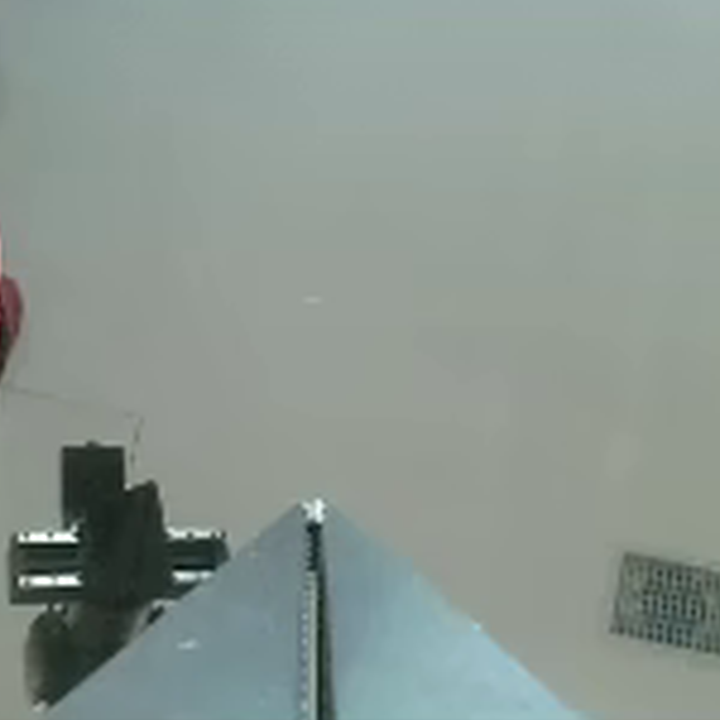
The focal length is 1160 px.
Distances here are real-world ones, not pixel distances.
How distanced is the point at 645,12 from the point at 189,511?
26.9 centimetres

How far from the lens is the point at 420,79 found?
44.8 centimetres

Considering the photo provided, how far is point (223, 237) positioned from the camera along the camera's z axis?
1.397ft

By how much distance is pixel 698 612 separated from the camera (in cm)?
44.8

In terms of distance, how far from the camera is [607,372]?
0.450m

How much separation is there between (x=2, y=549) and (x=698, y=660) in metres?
0.262

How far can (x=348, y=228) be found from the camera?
0.436 meters

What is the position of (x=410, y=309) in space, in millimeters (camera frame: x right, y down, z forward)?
(19, -19, 437)

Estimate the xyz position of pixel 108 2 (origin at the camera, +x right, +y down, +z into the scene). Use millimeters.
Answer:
(-94, -134, 424)

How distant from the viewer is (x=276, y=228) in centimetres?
43.1

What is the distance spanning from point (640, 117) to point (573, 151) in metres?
0.032

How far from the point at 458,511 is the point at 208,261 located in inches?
5.16

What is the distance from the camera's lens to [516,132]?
1.488 ft

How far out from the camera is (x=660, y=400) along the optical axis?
1.484 ft

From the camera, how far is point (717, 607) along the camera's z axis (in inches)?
17.69

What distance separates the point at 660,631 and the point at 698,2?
25.2 cm

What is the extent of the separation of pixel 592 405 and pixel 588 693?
0.108 metres

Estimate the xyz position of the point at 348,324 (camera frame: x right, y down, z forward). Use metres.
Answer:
(-0.005, -0.014, 0.432)
